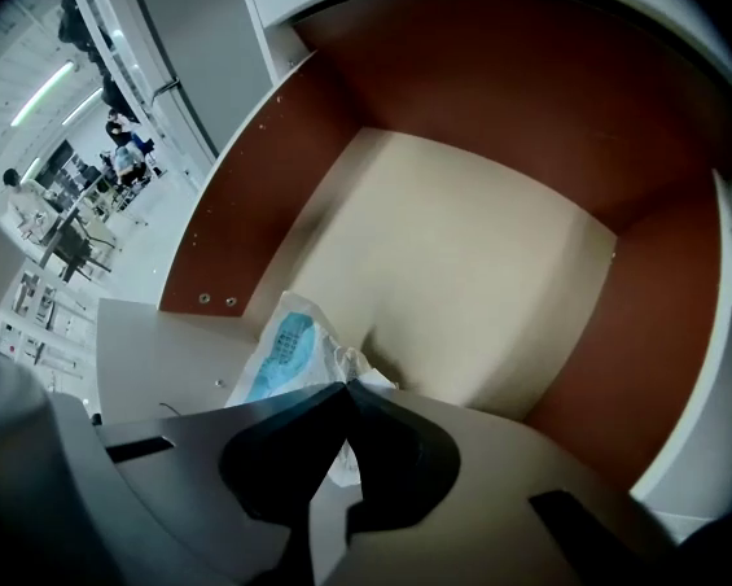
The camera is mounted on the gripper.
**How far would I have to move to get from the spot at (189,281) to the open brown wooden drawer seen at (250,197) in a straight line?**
9.5 cm.

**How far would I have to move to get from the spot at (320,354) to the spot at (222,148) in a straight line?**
54.3 cm.

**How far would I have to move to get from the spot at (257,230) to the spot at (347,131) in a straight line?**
14.4 cm.

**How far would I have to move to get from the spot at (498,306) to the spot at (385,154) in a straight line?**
16.9 cm.

